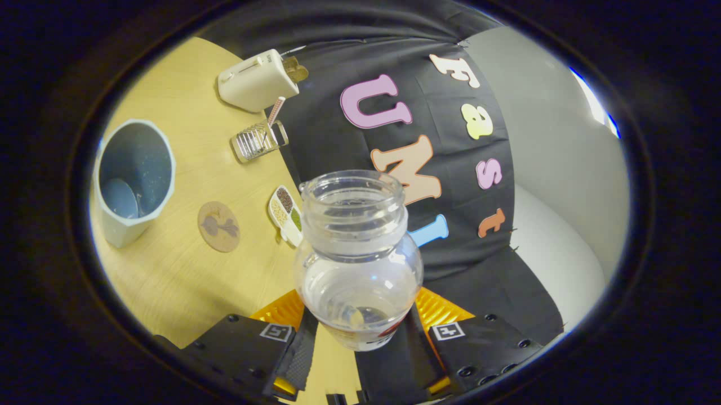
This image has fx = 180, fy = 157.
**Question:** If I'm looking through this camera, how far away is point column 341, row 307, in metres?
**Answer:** 0.076

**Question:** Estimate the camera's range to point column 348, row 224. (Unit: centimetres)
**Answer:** 6.6

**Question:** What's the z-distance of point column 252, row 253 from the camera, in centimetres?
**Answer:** 26.5

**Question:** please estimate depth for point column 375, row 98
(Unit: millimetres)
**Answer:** 730

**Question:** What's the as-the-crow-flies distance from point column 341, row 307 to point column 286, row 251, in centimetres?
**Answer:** 35.3

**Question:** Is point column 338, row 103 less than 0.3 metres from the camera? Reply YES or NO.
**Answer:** NO

